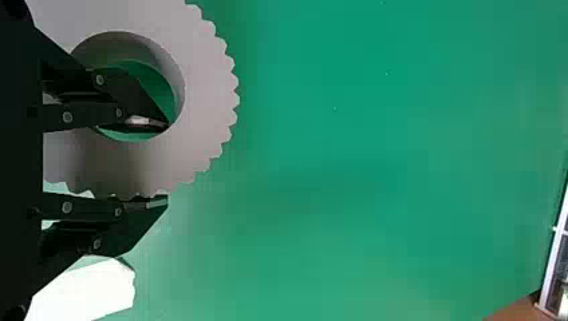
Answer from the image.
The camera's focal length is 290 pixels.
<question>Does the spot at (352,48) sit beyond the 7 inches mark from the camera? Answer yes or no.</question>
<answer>yes</answer>
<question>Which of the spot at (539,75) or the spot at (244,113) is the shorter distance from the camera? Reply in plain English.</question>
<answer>Of the two, the spot at (539,75) and the spot at (244,113), the one nearest the camera is the spot at (244,113).</answer>
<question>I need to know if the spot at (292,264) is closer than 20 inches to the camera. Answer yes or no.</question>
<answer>yes</answer>
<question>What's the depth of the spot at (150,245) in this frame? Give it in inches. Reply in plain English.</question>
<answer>Looking through the camera, the spot at (150,245) is about 9.0 inches away.</answer>
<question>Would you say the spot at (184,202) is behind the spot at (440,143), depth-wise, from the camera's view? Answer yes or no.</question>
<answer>no</answer>
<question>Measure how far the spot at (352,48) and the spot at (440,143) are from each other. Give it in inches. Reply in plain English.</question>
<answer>The distance separating the spot at (352,48) and the spot at (440,143) is roughly 6.0 inches.</answer>
